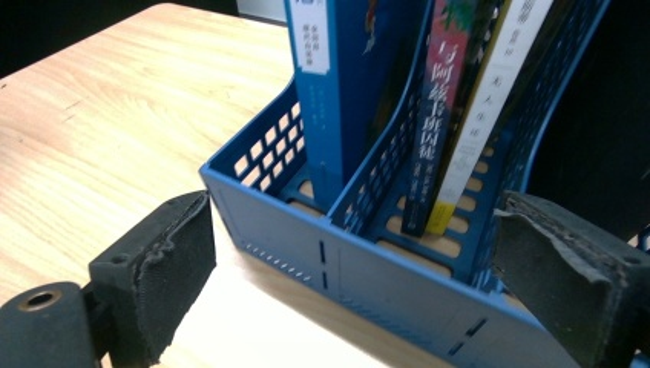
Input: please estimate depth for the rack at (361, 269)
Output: Estimated at 6.8 inches.
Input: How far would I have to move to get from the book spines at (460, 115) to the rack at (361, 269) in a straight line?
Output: Approximately 3.9 inches.
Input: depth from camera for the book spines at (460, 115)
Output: It's 7.2 inches away.
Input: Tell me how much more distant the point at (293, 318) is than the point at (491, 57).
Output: The point at (293, 318) sits 3.1 inches further back.
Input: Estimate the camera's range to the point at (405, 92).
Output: I'd say 8.3 inches.
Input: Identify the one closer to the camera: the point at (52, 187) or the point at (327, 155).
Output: The point at (327, 155), it seems.
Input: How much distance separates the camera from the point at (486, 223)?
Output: I'd say 10.2 inches.
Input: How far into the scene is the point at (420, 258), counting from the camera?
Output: Estimated at 9.8 inches.
